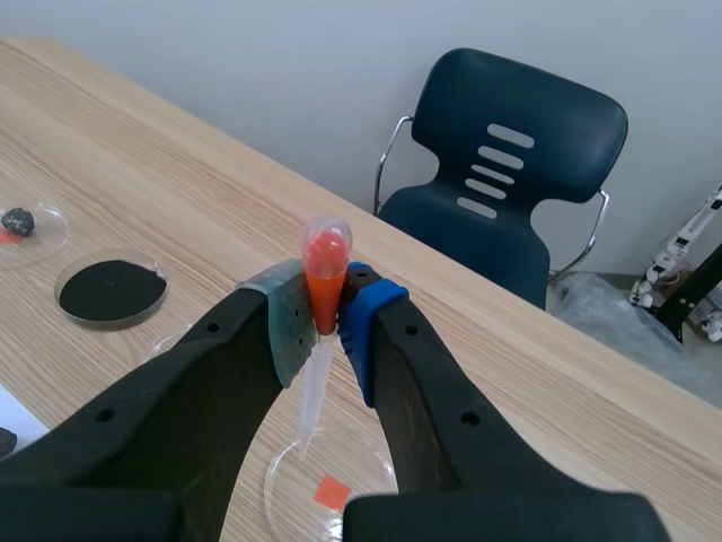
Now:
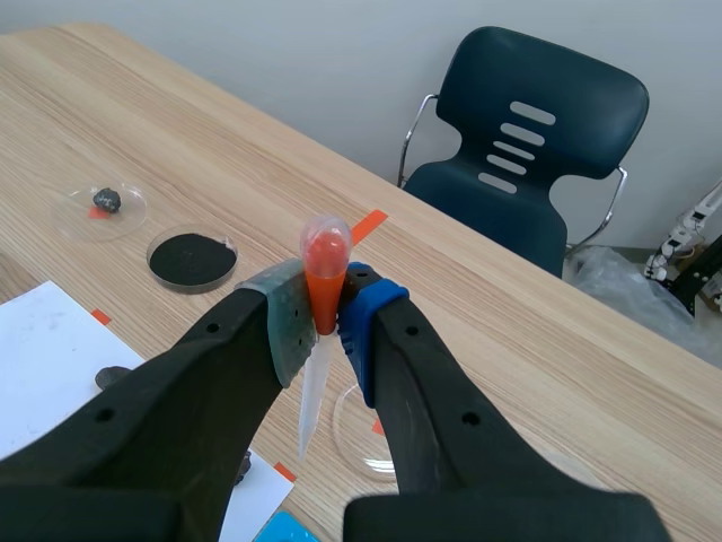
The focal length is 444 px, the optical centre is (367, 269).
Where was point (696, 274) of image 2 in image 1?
[682, 301]
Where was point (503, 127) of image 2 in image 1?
[481, 150]
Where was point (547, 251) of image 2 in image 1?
[529, 279]
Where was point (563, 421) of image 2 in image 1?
hidden
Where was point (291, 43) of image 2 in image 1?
[260, 63]
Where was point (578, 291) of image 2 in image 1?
[561, 323]
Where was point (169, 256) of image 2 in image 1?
[86, 287]
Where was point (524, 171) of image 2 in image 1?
[503, 195]
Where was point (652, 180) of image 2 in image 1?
[634, 205]
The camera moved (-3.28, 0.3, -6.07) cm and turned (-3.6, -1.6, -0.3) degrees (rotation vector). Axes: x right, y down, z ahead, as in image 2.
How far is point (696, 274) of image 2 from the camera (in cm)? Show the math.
Same point in image 1: (682, 301)
Lens distortion: small
Without the rotation = (682, 301) rotated by (3.6, 1.6, 0.3) degrees = (700, 275)
Shift in x = 700 - 696 = 4 px, too small to triangulate
Estimated depth ~ 151.7 cm
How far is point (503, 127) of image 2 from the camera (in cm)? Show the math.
Same point in image 1: (481, 150)
Lens distortion: small
Without the rotation = (481, 150) rotated by (3.6, 1.6, 0.3) degrees = (497, 119)
Shift in y = 119 - 127 = -8 px, too small to triangulate
Estimated depth ~ 104.5 cm
